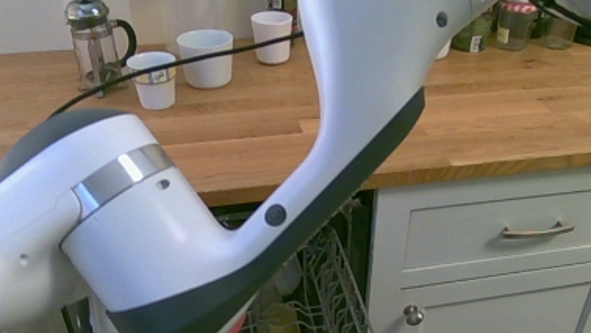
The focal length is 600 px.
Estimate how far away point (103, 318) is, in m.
0.54
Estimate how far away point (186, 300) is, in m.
0.38
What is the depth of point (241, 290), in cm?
38.8
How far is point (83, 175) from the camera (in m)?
0.37
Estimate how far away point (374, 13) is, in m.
0.33
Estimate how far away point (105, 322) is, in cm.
54.4
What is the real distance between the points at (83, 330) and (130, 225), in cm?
19.3
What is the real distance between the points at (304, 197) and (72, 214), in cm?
14.3
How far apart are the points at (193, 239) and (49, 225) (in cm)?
8.7
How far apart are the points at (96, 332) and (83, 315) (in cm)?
2.7
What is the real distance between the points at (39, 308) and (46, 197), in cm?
8.4
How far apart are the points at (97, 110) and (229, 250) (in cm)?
12.6
